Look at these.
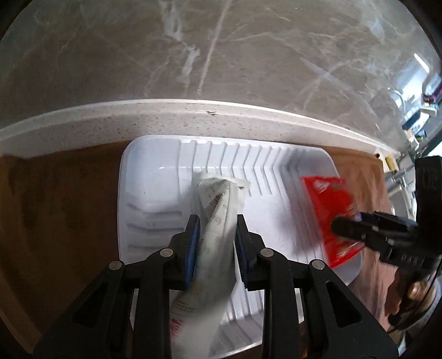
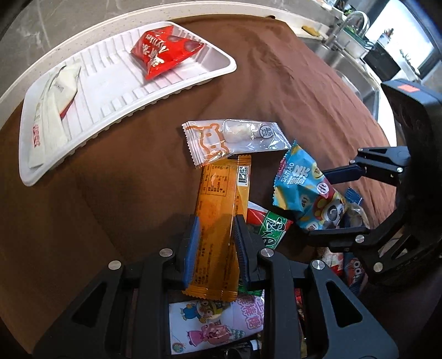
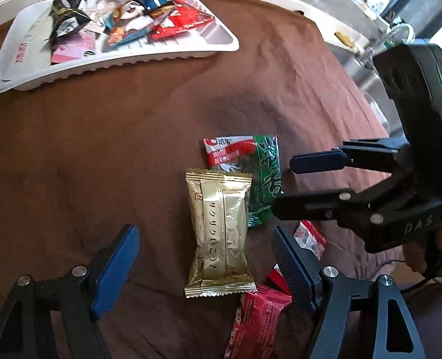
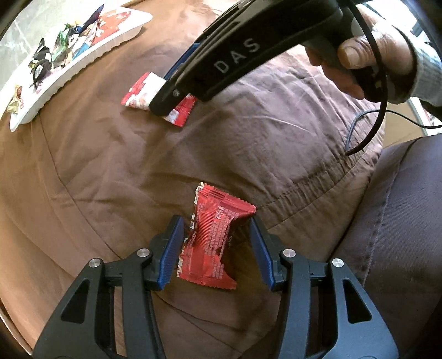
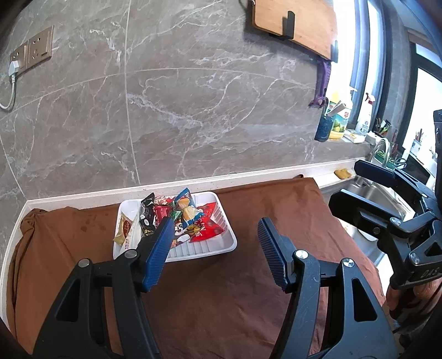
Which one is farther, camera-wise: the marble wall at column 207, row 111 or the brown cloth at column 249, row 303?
marble wall
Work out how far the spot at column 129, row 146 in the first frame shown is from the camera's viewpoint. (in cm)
13.2
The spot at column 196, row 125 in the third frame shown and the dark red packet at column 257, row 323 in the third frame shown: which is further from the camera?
spot at column 196, row 125 in the third frame shown
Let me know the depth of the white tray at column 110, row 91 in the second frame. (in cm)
16.8
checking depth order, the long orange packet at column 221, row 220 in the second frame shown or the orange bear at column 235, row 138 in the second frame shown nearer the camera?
long orange packet
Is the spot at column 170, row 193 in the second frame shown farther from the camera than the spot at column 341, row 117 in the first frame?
No.
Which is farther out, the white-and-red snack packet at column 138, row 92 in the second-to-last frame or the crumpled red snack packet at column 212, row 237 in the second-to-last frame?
white-and-red snack packet
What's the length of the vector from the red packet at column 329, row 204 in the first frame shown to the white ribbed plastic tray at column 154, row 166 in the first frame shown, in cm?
18.4
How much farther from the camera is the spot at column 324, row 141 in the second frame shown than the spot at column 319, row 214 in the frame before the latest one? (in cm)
7.9
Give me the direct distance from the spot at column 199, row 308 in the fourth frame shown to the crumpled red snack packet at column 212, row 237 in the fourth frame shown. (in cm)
6.9
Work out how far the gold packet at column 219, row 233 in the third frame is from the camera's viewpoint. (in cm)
14.3
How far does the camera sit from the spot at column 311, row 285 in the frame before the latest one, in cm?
6.3
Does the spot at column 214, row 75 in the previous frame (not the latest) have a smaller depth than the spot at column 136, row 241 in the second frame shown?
Yes.
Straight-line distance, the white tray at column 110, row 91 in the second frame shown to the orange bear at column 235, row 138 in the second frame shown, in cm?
16.9
